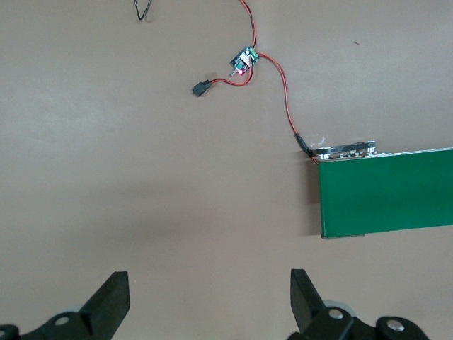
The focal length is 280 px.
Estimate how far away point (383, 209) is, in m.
0.520
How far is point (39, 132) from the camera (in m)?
0.582
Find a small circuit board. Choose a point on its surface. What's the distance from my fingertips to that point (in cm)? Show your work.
Where the fingertips would meet: pixel (211, 276), depth ≈ 16.4 cm
Small circuit board: pixel (248, 57), depth ≈ 53.8 cm
Forward = object depth - fingertip depth = 53.8 - 16.4 = 37.4 cm
Right of the fingertips ≈ 4.8 cm
Down from the fingertips ≈ -29.0 cm
Straight-line distance = sqrt(forward^2 + right^2 + down^2) = sqrt(37.4^2 + 4.8^2 + (-29.0)^2) = 47.6 cm
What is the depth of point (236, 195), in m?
0.597
